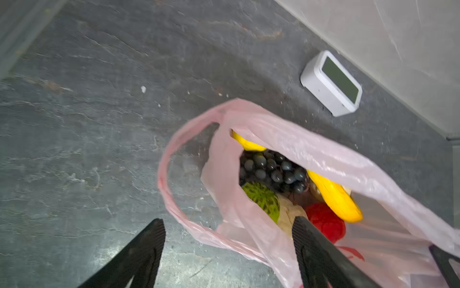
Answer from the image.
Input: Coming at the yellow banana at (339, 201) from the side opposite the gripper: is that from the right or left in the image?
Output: Right
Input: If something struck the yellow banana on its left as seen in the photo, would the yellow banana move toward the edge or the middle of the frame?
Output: The edge
